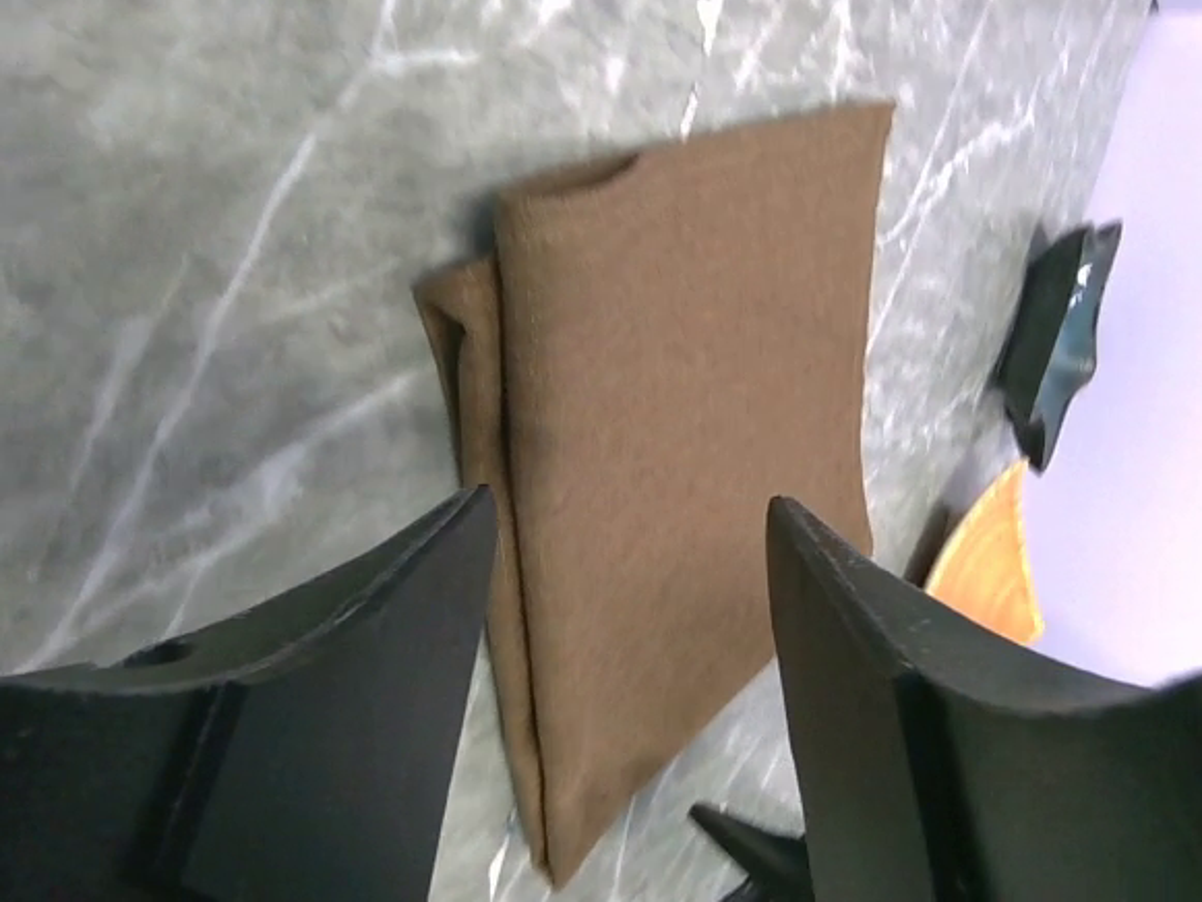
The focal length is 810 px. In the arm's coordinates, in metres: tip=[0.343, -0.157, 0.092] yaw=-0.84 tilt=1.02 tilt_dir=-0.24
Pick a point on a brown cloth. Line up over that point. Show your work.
Brown cloth: at (654, 363)
Where the gripper would land: (367, 406)
Offset right in the image ≈ 0.107 m
Offset up in the image ≈ -0.015 m (as if seen from straight overhead; perspective puts the point's pixel above the landing spot)
Image right, in the arm's axes = (cos(yaw), sin(yaw)) = (cos(-0.84), sin(-0.84)) = (0.667, -0.745)
Image up, in the arm's axes = (-sin(yaw), cos(yaw)) = (0.745, 0.667)
Move = offset right × image right + offset up × image up = 0.107 × (0.667, -0.745) + (-0.015) × (0.745, 0.667) = (0.060, -0.090) m
Target = tip + move = (0.343, -0.157) + (0.060, -0.090) = (0.403, -0.247) m
Distance to move = √(0.060² + (-0.090)²) = 0.108 m
Lined up before moving (within 0.02 m)? 0.108 ≥ 0.02, so no
